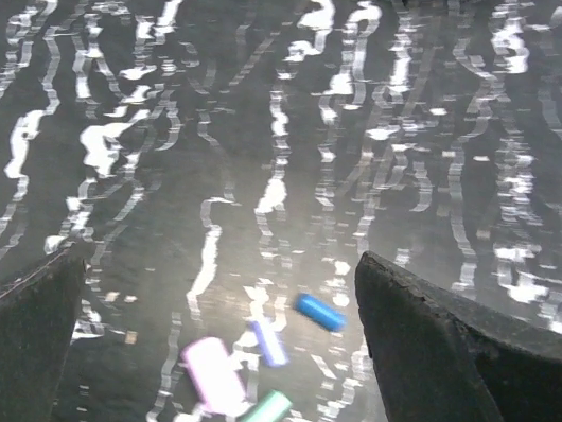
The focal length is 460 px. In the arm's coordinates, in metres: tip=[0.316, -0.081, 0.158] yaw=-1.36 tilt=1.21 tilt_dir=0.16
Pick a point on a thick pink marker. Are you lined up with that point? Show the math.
Thick pink marker: at (204, 355)
Spot straight below the gripper: (194, 313)
Error right in the picture ≈ 0.006 m
Error up in the picture ≈ -0.026 m
Picture right, in the arm's axes = (cos(yaw), sin(yaw)) = (cos(-1.36), sin(-1.36)) = (0.209, -0.978)
Picture up, in the arm's axes = (-sin(yaw), cos(yaw)) = (0.978, 0.209)
Move = error right × picture right + error up × picture up = 0.006 × (0.209, -0.978) + (-0.026) × (0.978, 0.209) = (-0.024, -0.011) m
Target = tip + move = (0.316, -0.081) + (-0.024, -0.011) = (0.292, -0.092) m
Length of the move = √((-0.024)² + (-0.011)²) = 0.026 m
Lined up (within 0.02 m)? 0.026 ≥ 0.02, so no
